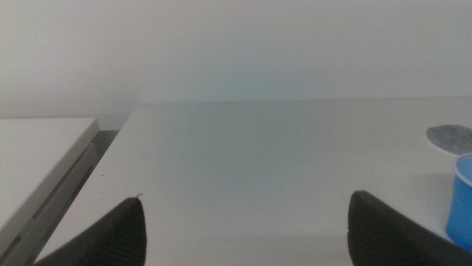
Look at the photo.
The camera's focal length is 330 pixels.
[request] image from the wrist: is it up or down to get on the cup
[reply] It's down.
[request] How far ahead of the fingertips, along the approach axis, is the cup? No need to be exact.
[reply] About 15cm.
